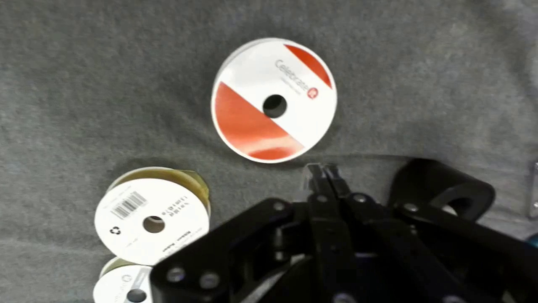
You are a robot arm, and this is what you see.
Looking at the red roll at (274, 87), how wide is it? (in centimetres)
About 10.0 cm across.
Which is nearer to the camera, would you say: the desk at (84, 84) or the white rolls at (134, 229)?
Pretty sure it's the desk.
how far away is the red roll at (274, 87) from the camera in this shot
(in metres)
Its depth is about 0.237 m.
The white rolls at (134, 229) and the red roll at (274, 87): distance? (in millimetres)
Close to 181 mm.
